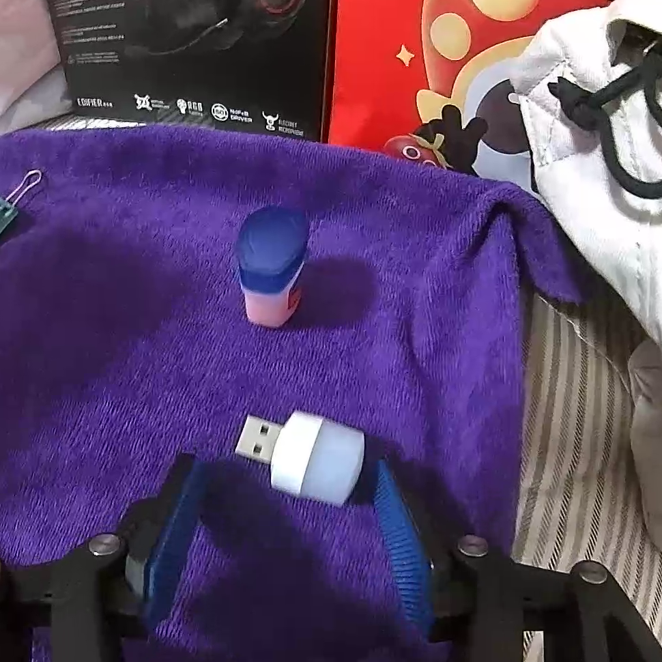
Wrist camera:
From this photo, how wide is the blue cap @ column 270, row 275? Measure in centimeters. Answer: About 2 centimeters, judging by the image.
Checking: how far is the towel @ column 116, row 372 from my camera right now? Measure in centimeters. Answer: 14 centimeters or so.
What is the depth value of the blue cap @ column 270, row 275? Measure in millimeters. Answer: Roughly 126 millimeters from the viewpoint.
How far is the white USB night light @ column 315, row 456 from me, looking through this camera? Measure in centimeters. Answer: About 11 centimeters from the camera.
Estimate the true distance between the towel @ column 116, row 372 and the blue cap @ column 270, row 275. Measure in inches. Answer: Close to 3 inches.
